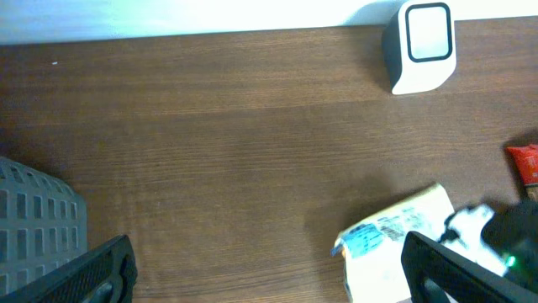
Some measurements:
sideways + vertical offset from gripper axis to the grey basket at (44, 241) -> Left by 24.9 cm / down by 14.6 cm
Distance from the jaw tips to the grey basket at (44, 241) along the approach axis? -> Roughly 15.2 cm
